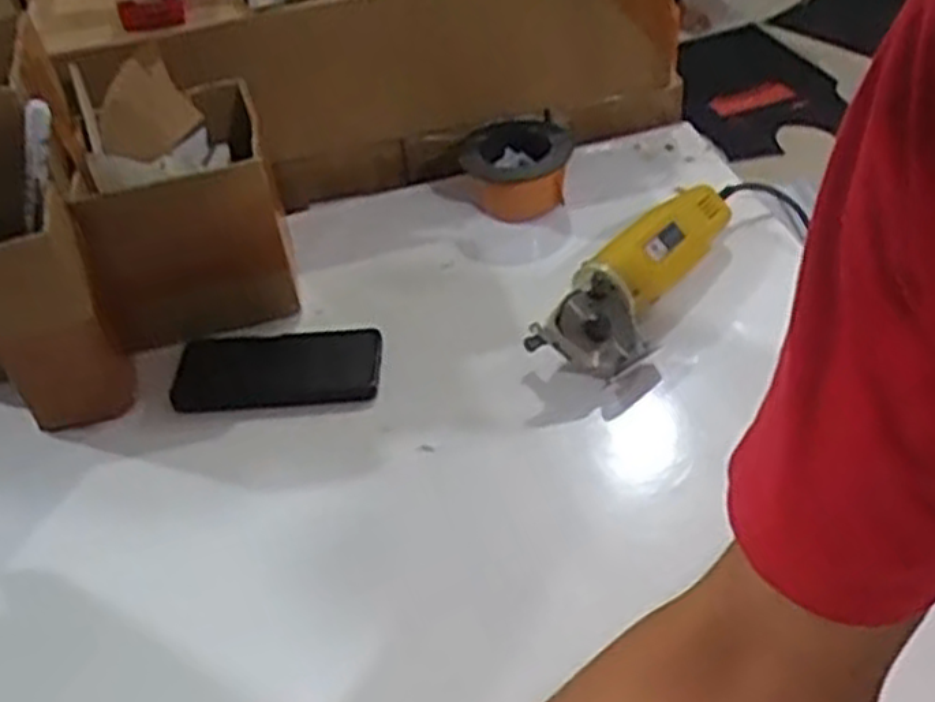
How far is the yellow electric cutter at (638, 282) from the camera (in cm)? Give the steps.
Opposite edges: (716, 189), (568, 367)
Actual size across the line of sight ≈ 19.5 cm
Size in pixels = √((716 − 568)² + (367 − 189)²) = 231 px
Focal length ≈ 1010 px
Distance from the camera = focal length × actual size / size in pixels = 1010 × 19.5 / 231 = 85.3 cm
